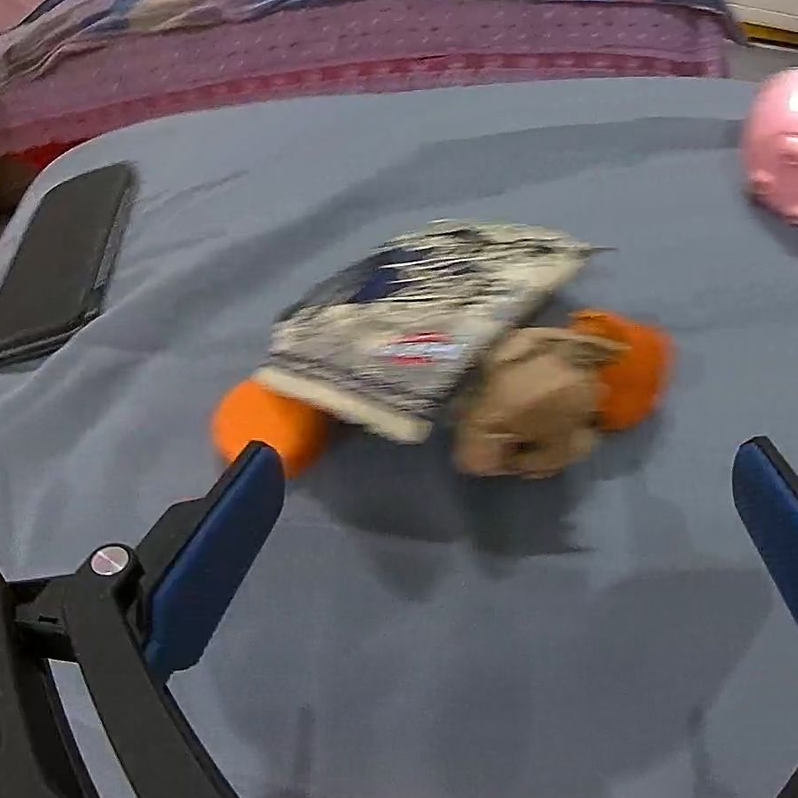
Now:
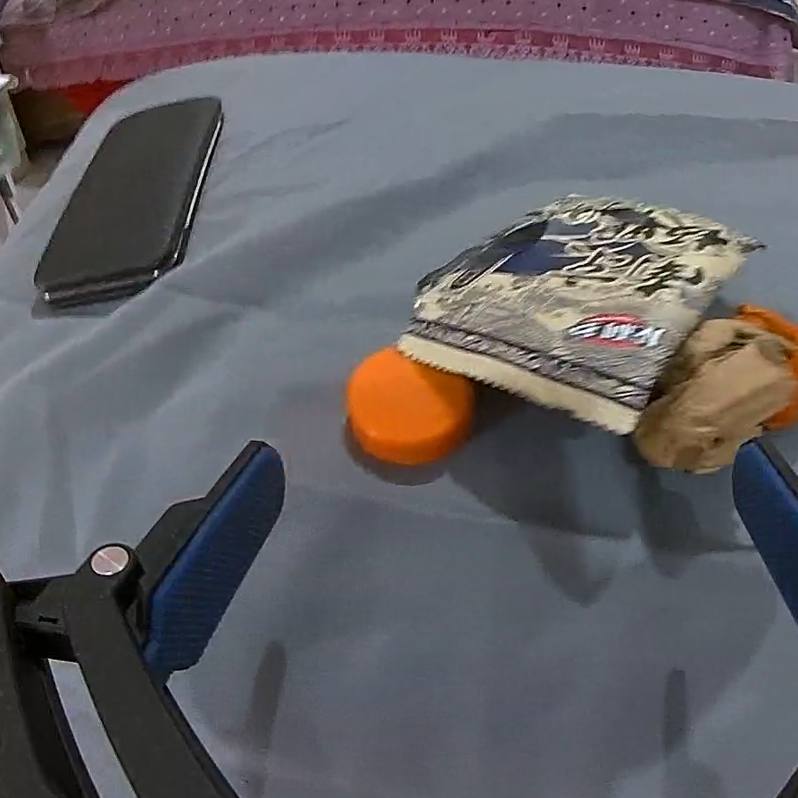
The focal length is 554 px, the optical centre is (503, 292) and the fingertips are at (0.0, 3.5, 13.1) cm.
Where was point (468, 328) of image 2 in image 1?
[306, 356]
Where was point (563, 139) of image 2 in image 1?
[432, 166]
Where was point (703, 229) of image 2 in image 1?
[534, 241]
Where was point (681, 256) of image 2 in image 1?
[505, 270]
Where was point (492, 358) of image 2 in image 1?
[321, 382]
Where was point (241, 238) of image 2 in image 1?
[143, 291]
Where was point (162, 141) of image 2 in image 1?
[83, 207]
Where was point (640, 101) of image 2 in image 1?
[518, 118]
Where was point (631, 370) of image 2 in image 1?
[420, 385]
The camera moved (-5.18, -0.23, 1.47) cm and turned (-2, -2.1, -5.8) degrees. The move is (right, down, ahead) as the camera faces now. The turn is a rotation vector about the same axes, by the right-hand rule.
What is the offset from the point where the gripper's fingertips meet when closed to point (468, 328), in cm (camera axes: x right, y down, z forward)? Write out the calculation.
Same point in image 1: (306, 356)
Lens distortion: too large to triangulate
Depth by eye ≈ 17.0 cm
Right of the camera = (x − centre x) × depth / focal length = (468 − 503) × 17.0 / 554 = -1.1 cm
Down from the camera = (y − centre y) × depth / focal length = (328 − 292) × 17.0 / 554 = 1.1 cm
Offset = (right, down, depth) − fingertips = (-1.1, 1.1, 17.0) − (0.0, 3.5, 13.1) = (-1.1, -2.4, 3.9) cm
Is that point where the fingertips would close? no
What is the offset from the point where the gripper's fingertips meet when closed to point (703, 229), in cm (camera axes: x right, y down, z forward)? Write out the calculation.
Same point in image 1: (534, 241)
Lens distortion: too large to triangulate
Depth by eye ≈ 19.4 cm
Right of the camera ≈ 7.4 cm
Down from the camera ≈ -2.3 cm
Offset = (right, down, depth) − fingertips = (7.4, -2.3, 19.4) − (0.0, 3.5, 13.1) = (7.4, -5.8, 6.3) cm
Is that point where the fingertips would close? no
